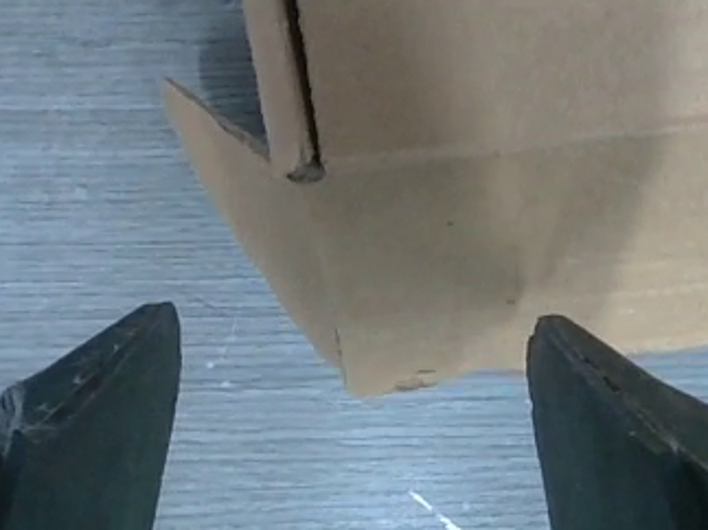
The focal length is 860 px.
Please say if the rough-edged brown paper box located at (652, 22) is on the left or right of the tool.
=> Confirmed: right.
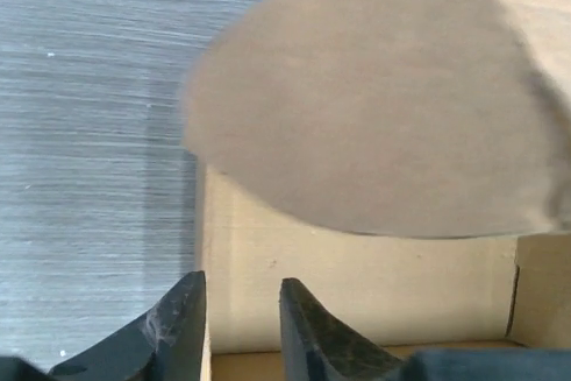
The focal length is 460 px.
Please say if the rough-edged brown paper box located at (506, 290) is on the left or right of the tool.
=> Confirmed: right.
